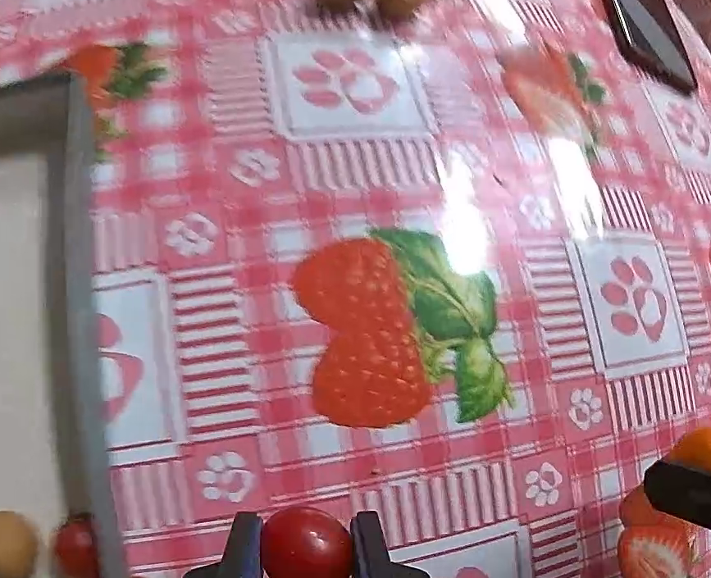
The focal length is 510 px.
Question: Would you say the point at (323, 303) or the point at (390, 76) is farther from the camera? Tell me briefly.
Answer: Looks like the point at (390, 76).

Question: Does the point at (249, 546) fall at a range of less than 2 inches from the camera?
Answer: No

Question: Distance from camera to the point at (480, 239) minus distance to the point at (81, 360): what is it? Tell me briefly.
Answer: About 3.3 inches.

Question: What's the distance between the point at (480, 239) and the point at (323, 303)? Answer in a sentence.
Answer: I get 3.1 inches.

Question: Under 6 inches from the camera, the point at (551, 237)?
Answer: No

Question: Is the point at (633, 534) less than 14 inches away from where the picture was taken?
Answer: Yes

